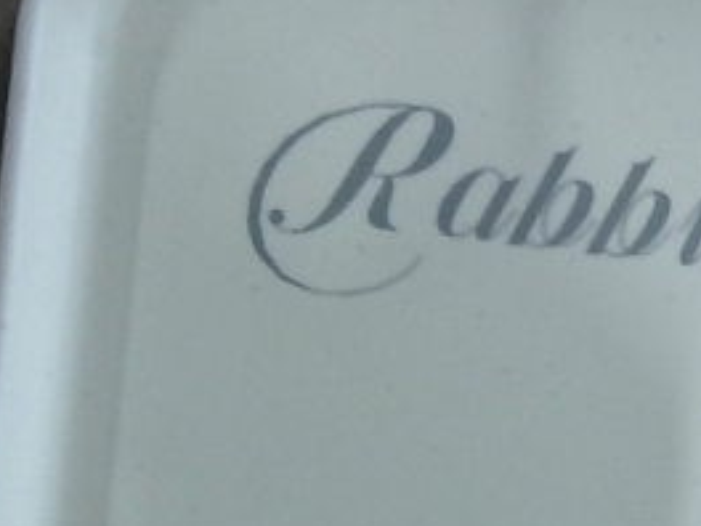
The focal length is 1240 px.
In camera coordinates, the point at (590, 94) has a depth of 0.173 metres.
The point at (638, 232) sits 0.175 metres from the camera.
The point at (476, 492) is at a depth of 0.176 metres.
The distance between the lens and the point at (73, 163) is 0.168 metres.
